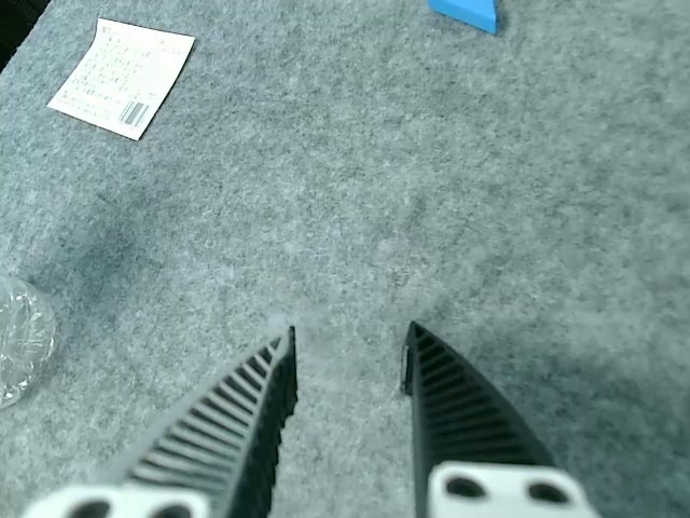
depth of the point at [483, 272] (millimeters):
170
foreground pick, the point at [3, 35] vs the point at [211, 209]:
point at [211, 209]
depth of the point at [47, 410] (millimeters):
225
d(the point at [578, 326], the point at [3, 35]) (millimeters):
785
real distance the point at [668, 267] to the point at [211, 209] (millimeters):
179
the point at [578, 326] observed depth (millimeters):
154
